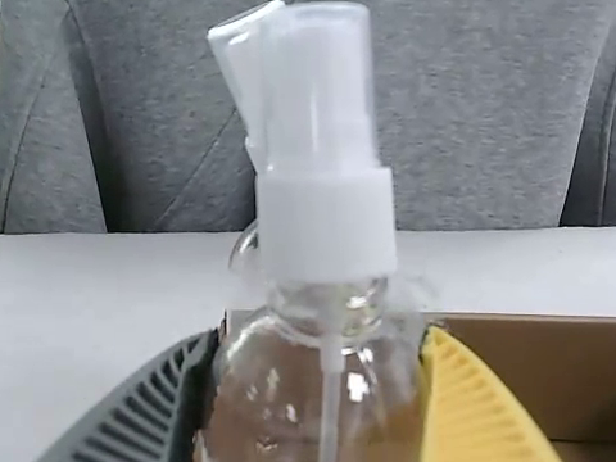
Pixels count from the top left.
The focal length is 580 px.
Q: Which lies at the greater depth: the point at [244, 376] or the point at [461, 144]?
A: point at [461, 144]
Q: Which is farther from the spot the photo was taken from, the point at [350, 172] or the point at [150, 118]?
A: point at [150, 118]
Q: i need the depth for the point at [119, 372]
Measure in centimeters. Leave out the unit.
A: 23.6
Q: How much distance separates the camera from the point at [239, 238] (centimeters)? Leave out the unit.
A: 35.0
